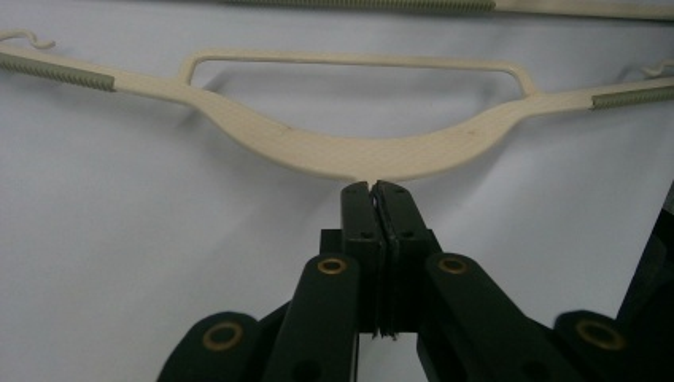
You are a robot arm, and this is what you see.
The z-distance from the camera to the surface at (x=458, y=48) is 18.2 centimetres.
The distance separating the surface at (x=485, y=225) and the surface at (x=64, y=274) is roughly 16.8 centimetres.
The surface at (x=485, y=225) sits 14.6 centimetres from the camera.
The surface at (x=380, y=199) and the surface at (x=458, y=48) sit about 12.4 centimetres from each other.
